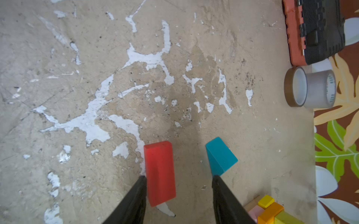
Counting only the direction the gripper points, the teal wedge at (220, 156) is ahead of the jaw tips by 6.9 cm.
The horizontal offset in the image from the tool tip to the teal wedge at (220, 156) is 6.0 cm to the right.
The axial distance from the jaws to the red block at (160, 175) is 3.1 cm.
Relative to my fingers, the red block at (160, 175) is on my left.
